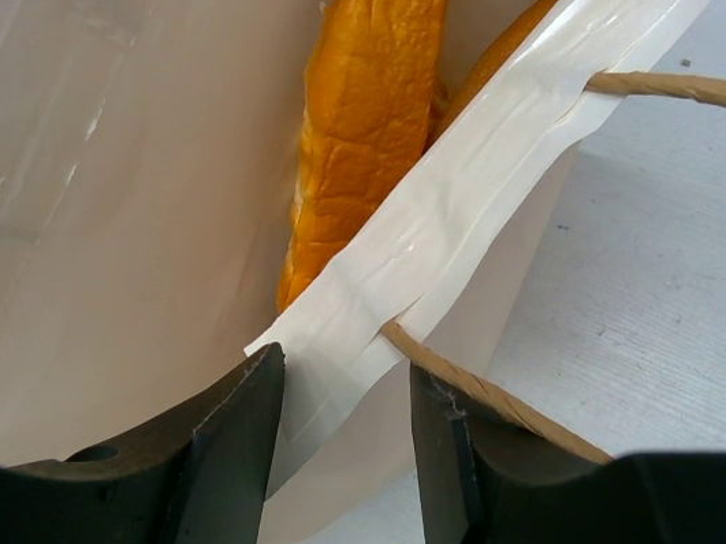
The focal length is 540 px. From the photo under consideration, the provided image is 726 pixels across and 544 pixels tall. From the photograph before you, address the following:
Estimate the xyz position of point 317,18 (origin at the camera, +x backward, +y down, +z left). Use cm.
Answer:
(-25.7, -11.9, 2.1)

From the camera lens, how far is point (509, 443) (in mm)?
80

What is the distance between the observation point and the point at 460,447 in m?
0.08

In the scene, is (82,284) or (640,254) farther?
(640,254)

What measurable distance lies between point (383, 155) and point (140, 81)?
0.12m

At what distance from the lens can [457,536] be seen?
0.07 meters

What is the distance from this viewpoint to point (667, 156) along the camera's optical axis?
1.206 feet

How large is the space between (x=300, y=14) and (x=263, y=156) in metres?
0.07

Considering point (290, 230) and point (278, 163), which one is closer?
point (278, 163)

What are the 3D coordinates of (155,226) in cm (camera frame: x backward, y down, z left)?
(-24.1, -2.0, 9.3)

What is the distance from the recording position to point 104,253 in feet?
0.73

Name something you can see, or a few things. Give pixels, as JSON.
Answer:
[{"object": "bag handle cord", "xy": [696, 93]}]

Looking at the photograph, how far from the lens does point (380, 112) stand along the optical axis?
0.27 meters

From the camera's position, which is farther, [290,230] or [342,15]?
[290,230]

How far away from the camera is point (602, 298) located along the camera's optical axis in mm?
362

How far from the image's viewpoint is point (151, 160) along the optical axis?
0.22 meters

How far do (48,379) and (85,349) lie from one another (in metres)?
0.02

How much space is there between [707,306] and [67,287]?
0.36m
